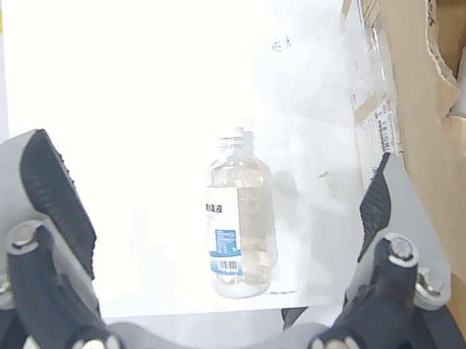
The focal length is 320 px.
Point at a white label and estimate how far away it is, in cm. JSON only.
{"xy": [220, 199], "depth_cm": 25.4}
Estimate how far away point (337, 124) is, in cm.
38.0
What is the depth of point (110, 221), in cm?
43.7
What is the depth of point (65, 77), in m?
0.46
